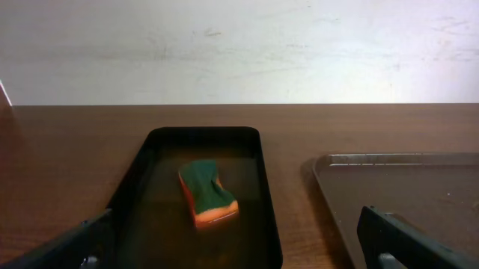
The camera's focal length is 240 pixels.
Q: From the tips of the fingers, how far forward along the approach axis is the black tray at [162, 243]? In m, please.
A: roughly 0.122 m
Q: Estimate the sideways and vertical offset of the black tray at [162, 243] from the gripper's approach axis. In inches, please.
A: left by 3.5 in / down by 6.3 in
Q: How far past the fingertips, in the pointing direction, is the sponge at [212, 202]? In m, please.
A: roughly 0.160 m
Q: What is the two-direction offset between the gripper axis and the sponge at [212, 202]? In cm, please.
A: left by 3.4 cm / down by 13.2 cm
